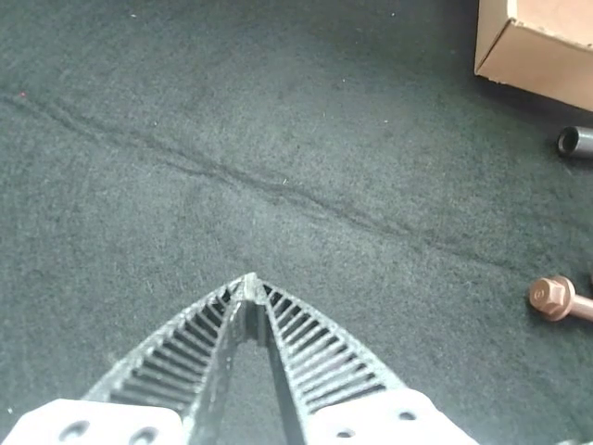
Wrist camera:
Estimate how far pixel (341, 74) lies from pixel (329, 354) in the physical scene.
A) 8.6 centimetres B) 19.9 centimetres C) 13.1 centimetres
B) 19.9 centimetres
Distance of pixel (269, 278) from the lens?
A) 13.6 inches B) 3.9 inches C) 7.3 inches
C) 7.3 inches
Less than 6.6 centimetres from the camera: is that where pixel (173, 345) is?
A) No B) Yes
A) No
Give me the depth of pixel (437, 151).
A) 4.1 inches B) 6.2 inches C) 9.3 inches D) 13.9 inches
C) 9.3 inches
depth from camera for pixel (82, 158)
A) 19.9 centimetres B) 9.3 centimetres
A) 19.9 centimetres
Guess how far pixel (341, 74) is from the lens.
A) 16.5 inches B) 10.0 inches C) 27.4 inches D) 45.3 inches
B) 10.0 inches
